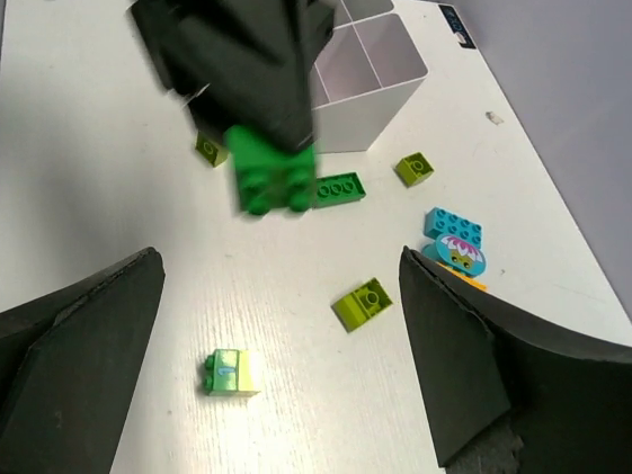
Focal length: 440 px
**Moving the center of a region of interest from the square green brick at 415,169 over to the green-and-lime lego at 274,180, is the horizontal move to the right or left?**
Left

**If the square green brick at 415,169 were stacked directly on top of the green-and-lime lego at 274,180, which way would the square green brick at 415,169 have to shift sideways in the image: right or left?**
Left

